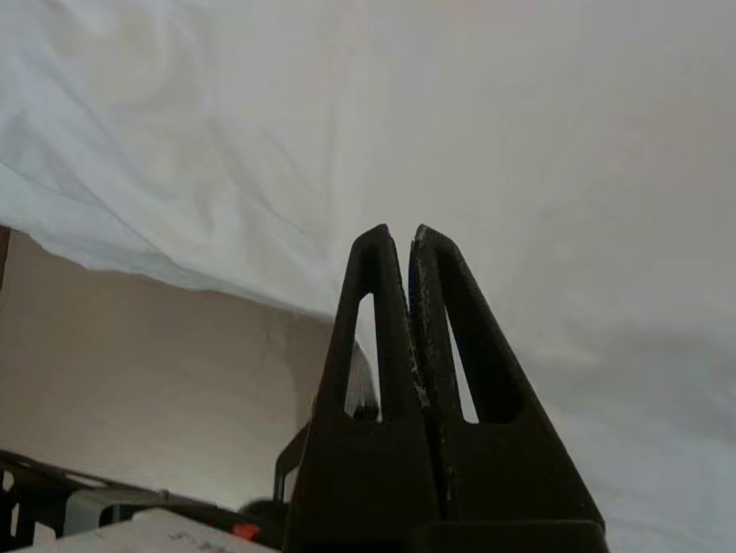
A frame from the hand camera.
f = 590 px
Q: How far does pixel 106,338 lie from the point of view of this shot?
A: 123.4cm
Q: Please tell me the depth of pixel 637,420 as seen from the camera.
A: 25.7cm
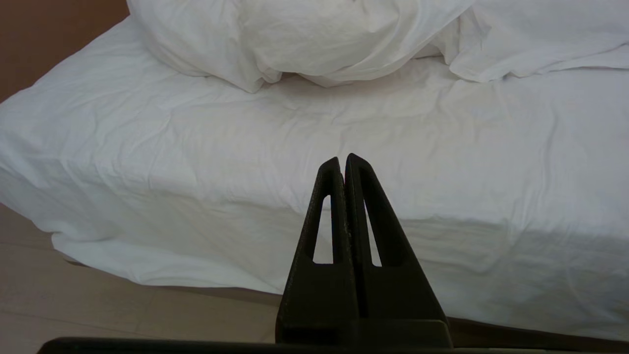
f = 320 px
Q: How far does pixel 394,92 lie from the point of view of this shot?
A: 57.8cm
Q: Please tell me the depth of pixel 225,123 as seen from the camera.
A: 52.4cm
